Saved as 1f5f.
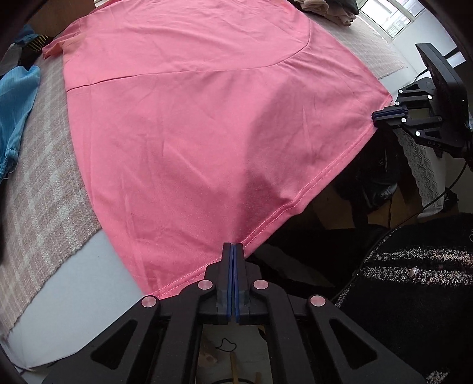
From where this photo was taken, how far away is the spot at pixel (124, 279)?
5.2 in

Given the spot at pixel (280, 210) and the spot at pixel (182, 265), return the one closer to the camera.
the spot at pixel (182, 265)

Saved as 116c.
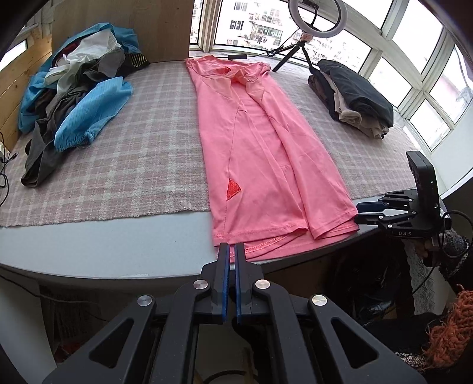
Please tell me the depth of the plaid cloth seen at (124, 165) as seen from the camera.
10.4 in

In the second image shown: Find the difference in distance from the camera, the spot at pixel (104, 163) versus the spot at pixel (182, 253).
1.7 in

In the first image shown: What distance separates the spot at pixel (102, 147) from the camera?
5.5 in

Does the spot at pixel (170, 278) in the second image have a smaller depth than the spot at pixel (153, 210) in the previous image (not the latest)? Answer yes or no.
no

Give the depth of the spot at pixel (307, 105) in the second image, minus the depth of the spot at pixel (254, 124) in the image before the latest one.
11.7 in

